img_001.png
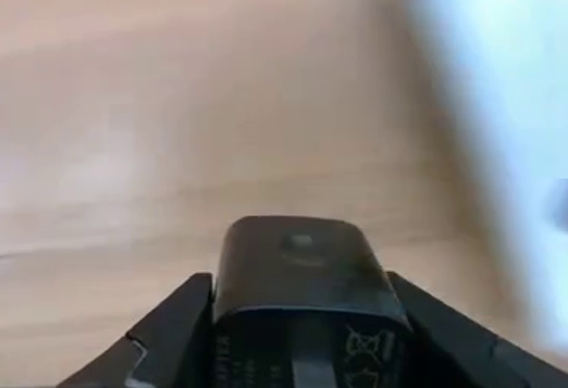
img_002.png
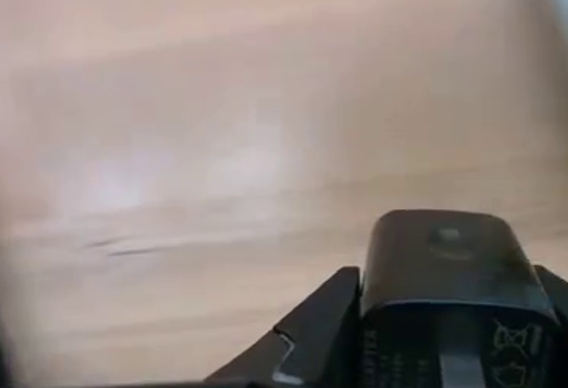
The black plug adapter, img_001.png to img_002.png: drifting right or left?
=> right
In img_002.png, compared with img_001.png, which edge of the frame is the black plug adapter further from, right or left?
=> left
